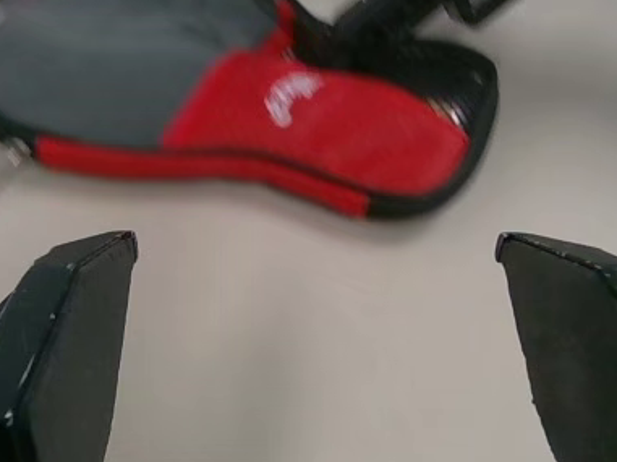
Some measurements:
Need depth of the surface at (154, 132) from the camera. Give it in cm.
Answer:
27.1 cm
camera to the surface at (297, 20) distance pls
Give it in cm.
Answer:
31.9 cm
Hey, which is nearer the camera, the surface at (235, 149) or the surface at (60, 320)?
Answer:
the surface at (60, 320)
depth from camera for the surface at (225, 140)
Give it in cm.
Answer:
27.0 cm
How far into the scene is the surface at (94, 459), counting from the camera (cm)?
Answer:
7.6 cm
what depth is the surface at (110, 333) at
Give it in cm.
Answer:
8.6 cm
